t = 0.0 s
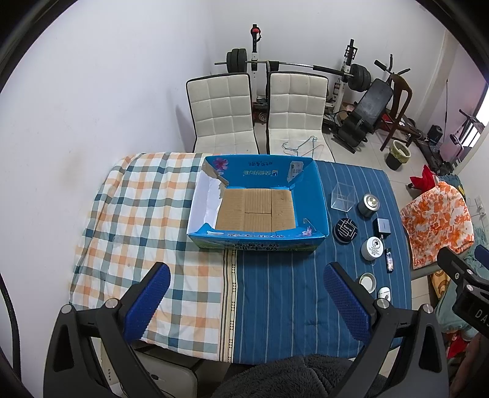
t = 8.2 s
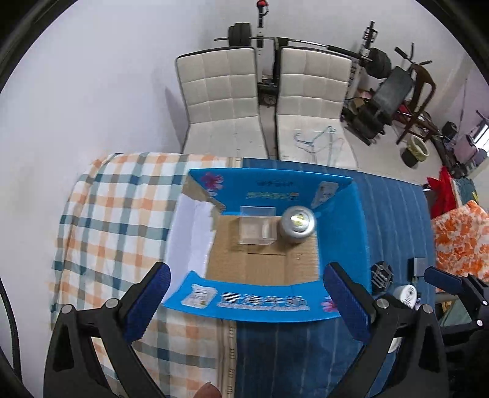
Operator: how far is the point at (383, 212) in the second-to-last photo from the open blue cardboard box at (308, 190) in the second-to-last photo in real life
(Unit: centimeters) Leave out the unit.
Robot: 33
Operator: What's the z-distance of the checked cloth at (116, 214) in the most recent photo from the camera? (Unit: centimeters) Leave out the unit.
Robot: 43
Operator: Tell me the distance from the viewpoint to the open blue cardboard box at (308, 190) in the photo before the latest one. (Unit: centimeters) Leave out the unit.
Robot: 52
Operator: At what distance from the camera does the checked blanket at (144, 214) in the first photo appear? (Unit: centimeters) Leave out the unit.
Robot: 58
